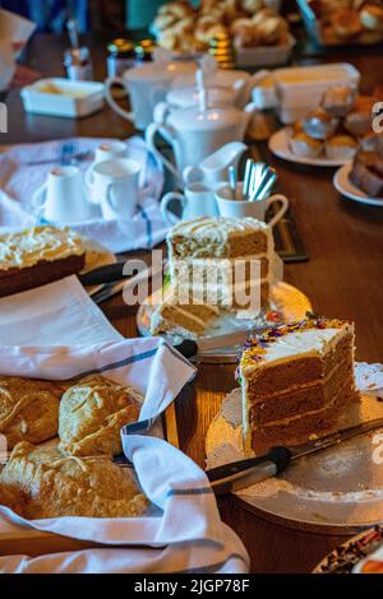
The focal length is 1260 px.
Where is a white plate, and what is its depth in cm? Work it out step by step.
Location: (289, 156)
Opposite edges: (268, 142), (346, 163)
Size in the image = sqrt((346 - 268)^2 + (163 - 142)^2) = 81 px
Physical size ≈ 17.4 cm
Distance from the camera = focal length * physical size / size in the image = 1260 * 17.4 / 81 = 270.7 cm
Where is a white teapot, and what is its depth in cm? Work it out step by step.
Location: (195, 133)
Opposite edges: (148, 145), (250, 117)
Size in the image = sqrt((250 - 148)^2 + (145 - 117)^2) = 106 px
Physical size ≈ 21.3 cm
Distance from the camera = focal length * physical size / size in the image = 1260 * 21.3 / 106 = 253.2 cm
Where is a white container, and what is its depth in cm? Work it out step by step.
Location: (309, 87)
Opposite edges: (277, 101), (354, 66)
Size in the image = sqrt((354 - 277)^2 + (101 - 66)^2) = 85 px
Physical size ≈ 19.0 cm
Distance from the camera = focal length * physical size / size in the image = 1260 * 19.0 / 85 = 281.6 cm
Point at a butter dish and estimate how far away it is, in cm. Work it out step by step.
Location: (63, 97)
Opposite edges: (22, 97), (104, 98)
Size in the image = sqrt((104 - 22)^2 + (98 - 97)^2) = 82 px
Physical size ≈ 19.5 cm
Distance from the camera = focal length * physical size / size in the image = 1260 * 19.5 / 82 = 299.6 cm
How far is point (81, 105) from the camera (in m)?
2.978
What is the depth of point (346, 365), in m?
1.872
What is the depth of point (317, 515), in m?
1.723
